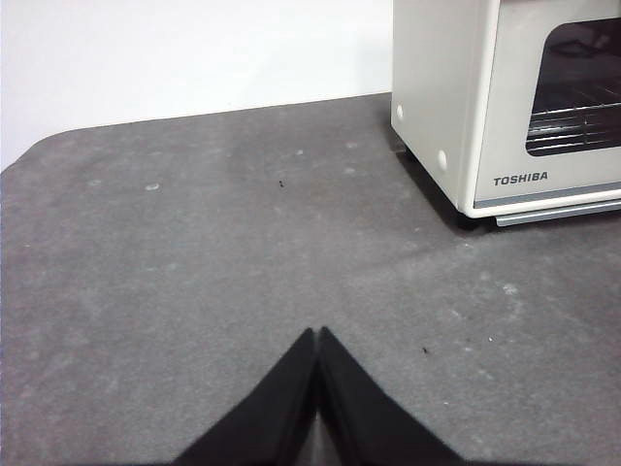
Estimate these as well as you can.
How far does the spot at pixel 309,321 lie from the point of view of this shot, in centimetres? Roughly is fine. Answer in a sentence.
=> The estimated depth of the spot at pixel 309,321 from the camera is 30 cm.
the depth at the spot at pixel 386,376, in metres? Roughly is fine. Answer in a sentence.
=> From the lens, the spot at pixel 386,376 is about 0.25 m away.
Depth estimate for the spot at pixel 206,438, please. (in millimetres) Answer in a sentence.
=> The spot at pixel 206,438 is at a depth of 74 mm.
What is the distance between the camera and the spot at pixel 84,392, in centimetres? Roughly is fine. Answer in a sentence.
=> The spot at pixel 84,392 sits 26 cm from the camera.
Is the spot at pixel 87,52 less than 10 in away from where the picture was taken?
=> No
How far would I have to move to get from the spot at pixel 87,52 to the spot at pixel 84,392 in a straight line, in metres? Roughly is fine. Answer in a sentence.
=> In the real scene, the spot at pixel 87,52 and the spot at pixel 84,392 are separated by 0.53 m, point to point.
